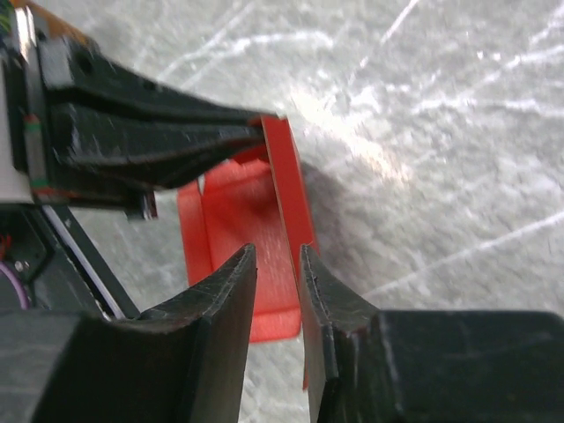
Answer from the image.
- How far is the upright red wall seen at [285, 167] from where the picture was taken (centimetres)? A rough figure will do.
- The range from the camera to the upright red wall seen at [285, 167] is 20 centimetres.
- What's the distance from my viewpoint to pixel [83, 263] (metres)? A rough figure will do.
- Pixel [83, 263] sits 0.38 metres from the camera.
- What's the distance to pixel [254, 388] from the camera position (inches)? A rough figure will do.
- Looking through the camera, pixel [254, 388] is about 11 inches away.
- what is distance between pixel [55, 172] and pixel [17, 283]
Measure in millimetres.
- Pixel [55, 172] and pixel [17, 283] are 356 millimetres apart.
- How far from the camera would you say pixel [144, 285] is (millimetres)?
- Seen from the camera, pixel [144, 285] lies at a depth of 343 millimetres.
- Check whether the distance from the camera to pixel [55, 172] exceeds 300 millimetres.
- No
